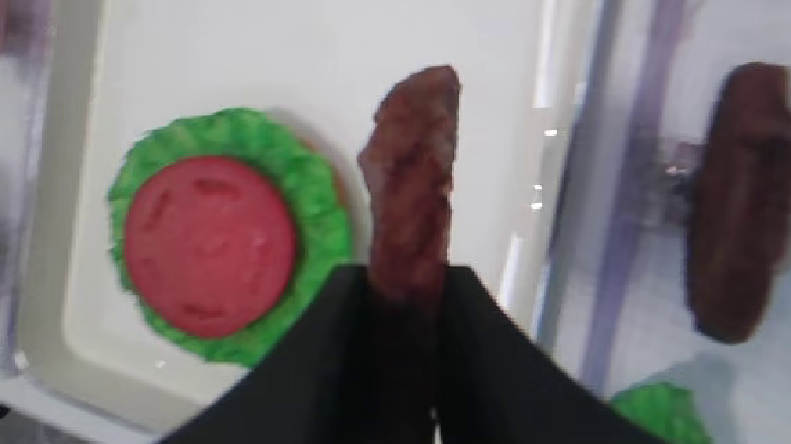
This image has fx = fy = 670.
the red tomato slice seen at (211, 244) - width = 0.081 metres
